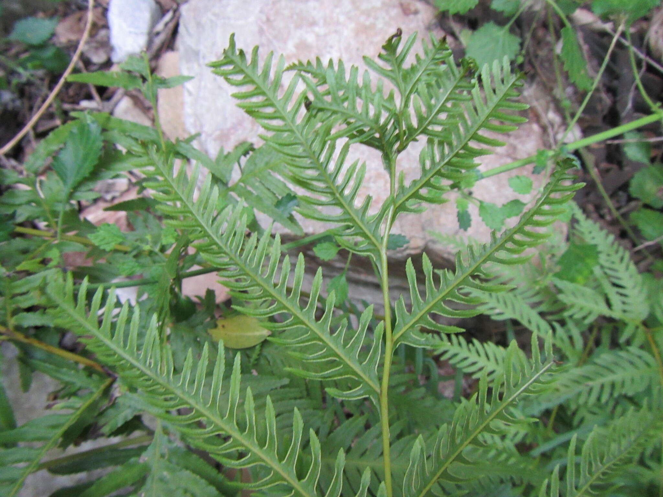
### What is the depth separation between the serrated fern segment at (267, 279) and the yellow dried leaf at (239, 332), the farther of the two?
10.4 centimeters

### Tell me the distance between the camera and pixel (142, 377).
23.4 centimeters

### ok so the serrated green leaf at (108, 79) and pixel (479, 405), which one is further away from the camera in this shot
the serrated green leaf at (108, 79)

